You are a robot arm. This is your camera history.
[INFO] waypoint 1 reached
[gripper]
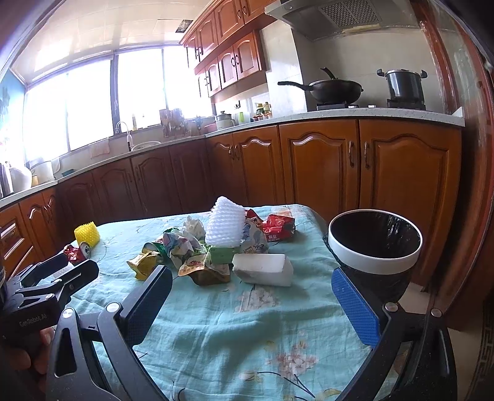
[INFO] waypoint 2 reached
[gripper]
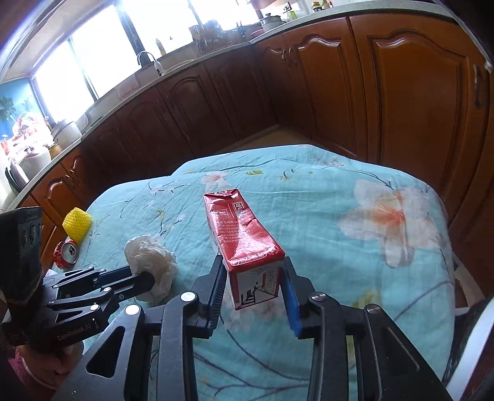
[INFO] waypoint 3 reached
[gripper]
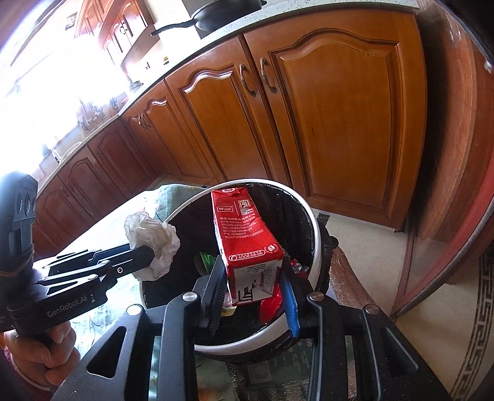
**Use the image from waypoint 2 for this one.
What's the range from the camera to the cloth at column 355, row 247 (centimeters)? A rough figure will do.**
Roughly 14 cm.

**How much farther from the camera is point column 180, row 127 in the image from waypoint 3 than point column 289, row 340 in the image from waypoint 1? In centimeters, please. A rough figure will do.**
68 cm.

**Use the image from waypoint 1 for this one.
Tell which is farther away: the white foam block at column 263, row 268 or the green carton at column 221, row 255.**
The green carton.

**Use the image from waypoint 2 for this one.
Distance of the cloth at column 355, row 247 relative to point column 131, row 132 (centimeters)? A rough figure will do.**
Roughly 146 cm.

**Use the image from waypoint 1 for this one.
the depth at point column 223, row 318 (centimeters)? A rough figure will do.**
Roughly 21 cm.

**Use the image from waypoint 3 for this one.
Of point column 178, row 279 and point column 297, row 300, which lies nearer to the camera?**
Point column 297, row 300.

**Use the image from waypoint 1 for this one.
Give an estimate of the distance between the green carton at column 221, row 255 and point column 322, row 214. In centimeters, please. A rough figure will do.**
Roughly 77 cm.

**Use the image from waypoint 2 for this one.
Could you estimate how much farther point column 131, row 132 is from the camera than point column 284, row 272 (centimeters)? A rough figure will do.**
Roughly 98 cm.

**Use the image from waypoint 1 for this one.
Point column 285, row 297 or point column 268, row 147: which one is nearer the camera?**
Point column 285, row 297.

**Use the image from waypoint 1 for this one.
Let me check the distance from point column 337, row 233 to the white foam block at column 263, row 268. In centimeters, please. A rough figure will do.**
Roughly 22 cm.

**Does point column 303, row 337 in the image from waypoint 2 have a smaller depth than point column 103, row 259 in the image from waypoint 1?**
Yep.

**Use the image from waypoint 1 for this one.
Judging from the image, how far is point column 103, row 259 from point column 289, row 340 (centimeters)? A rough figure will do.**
Roughly 47 cm.

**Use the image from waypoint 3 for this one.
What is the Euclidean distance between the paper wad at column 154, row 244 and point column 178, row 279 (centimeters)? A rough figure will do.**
Roughly 10 cm.

